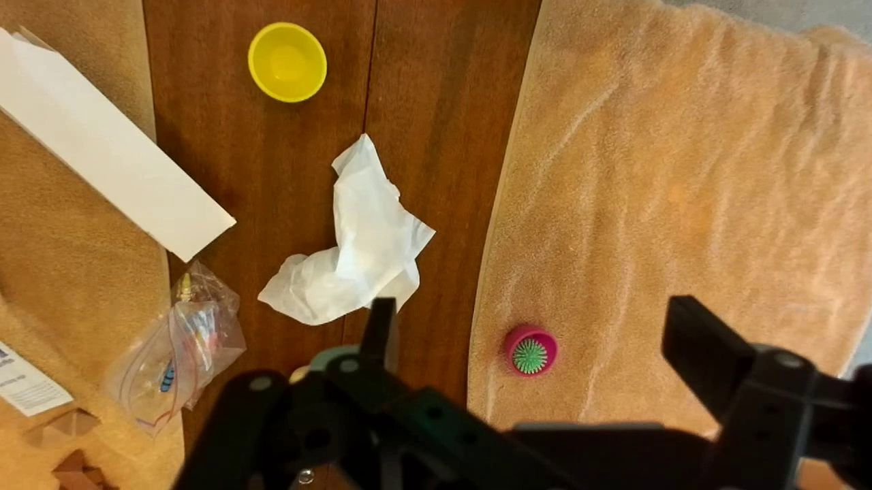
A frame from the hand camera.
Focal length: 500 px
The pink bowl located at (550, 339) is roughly 6.2 centimetres across.
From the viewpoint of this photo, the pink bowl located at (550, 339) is 55.6 centimetres away.
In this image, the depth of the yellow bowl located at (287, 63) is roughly 42.4 centimetres.
